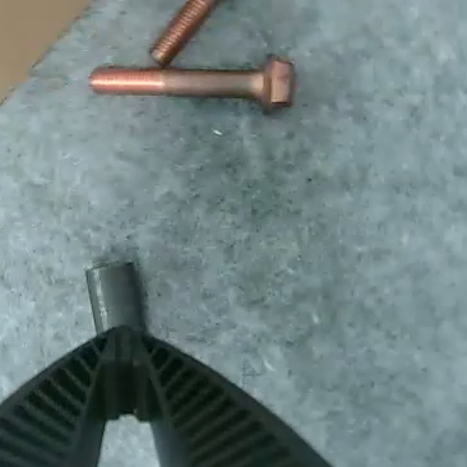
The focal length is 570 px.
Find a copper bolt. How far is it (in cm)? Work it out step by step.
Position in the image: (269, 84)
Edge pixels: (110, 94), (294, 81)
Size in pixels = √((294 - 110)² + (94 - 81)²) = 184 px
Actual size ≈ 6.8 cm
Distance = focal length · actual size / size in pixels = 570 · 6.8 / 184 = 21.1 cm
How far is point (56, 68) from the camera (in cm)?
22.6
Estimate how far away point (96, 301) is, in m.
0.201
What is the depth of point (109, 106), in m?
0.220
